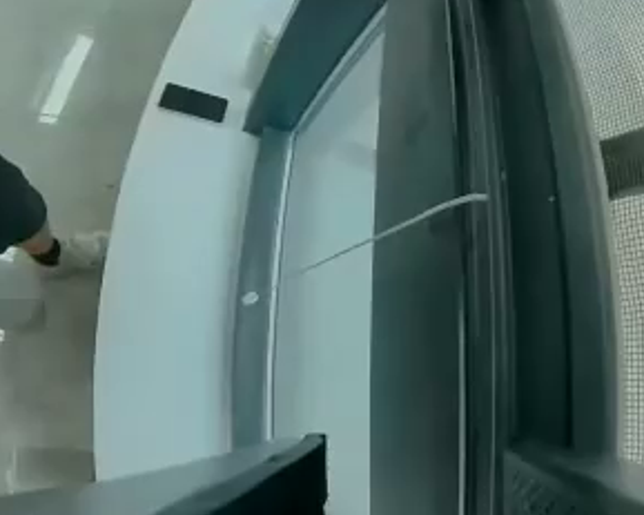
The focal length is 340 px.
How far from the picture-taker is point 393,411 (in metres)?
0.131

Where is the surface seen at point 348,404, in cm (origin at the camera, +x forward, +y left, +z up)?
(44.3, -3.1, -20.3)

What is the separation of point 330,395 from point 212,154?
2.038ft

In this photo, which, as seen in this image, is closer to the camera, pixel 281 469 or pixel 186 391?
pixel 281 469

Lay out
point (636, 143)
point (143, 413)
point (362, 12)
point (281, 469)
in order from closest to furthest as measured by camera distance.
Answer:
point (281, 469) < point (636, 143) < point (362, 12) < point (143, 413)

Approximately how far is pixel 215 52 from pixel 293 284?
0.666 metres

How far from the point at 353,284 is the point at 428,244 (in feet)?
1.155

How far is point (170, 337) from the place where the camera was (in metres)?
0.731

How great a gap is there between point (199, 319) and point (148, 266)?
6.40 inches

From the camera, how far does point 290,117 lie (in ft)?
2.561

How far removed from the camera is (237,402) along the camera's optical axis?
0.702 meters

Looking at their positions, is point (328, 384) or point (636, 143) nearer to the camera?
point (636, 143)

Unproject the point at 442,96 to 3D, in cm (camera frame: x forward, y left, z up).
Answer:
(12.9, -4.8, 6.9)

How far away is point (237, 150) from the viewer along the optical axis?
83.0 centimetres

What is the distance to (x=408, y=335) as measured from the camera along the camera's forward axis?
128 millimetres

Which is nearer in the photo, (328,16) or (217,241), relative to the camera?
(328,16)

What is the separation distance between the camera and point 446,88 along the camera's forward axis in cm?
12.7

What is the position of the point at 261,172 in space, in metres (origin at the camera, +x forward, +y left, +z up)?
(0.809, 0.146, 0.199)

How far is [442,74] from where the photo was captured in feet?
0.431

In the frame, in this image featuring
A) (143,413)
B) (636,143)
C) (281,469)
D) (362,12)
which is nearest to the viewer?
(281,469)

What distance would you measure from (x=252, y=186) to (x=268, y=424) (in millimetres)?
536

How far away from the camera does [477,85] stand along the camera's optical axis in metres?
0.114

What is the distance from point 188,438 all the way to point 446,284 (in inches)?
30.92
